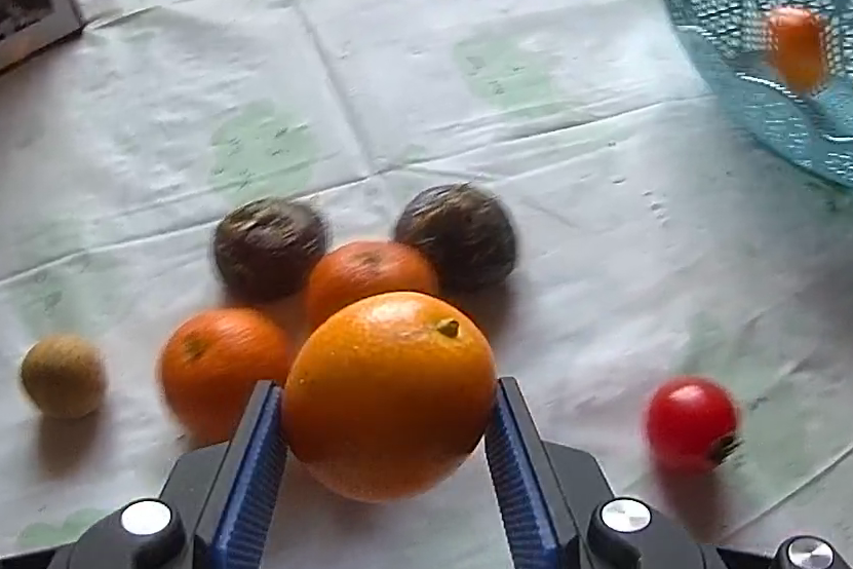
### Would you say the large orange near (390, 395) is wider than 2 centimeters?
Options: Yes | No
Yes

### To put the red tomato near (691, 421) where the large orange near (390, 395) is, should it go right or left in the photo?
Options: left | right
left

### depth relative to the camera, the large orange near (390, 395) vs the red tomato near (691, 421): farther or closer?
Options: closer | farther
closer

